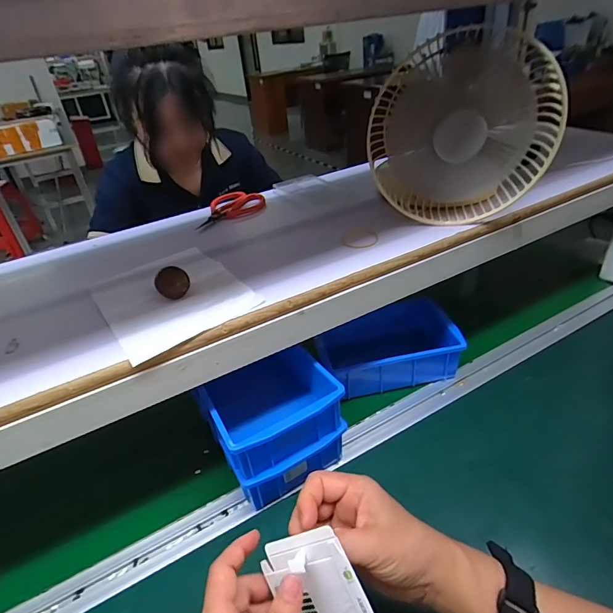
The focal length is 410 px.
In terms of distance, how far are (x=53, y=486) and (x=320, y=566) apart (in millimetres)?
707

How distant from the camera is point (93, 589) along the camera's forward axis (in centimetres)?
41.5

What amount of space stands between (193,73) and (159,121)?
0.11 m

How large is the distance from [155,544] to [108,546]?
48.1 centimetres

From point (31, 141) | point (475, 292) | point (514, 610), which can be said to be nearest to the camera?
point (514, 610)

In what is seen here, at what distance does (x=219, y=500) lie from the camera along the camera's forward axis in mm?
480

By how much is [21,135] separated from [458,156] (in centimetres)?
243.7

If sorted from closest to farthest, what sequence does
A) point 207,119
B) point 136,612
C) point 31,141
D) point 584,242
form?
point 136,612, point 584,242, point 207,119, point 31,141

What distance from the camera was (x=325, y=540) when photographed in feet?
0.95

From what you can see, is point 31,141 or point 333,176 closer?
point 333,176

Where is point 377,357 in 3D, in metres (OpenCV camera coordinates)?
(0.117, 0.085, 0.674)

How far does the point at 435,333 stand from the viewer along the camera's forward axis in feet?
2.05

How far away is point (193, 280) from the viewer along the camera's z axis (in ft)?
1.43

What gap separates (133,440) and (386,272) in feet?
2.26

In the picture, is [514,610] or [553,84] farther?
[553,84]

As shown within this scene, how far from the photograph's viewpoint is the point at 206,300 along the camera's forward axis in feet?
1.33

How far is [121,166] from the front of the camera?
0.91m

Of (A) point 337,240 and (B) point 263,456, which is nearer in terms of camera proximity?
(B) point 263,456

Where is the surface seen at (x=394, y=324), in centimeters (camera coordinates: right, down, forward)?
(14.1, 2.9, 65.8)

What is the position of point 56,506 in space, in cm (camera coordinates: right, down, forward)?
(-47.3, 37.9, 77.7)

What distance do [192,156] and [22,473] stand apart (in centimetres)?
71.6

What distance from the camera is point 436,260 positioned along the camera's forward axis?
1.581 feet

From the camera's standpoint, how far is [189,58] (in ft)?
2.53
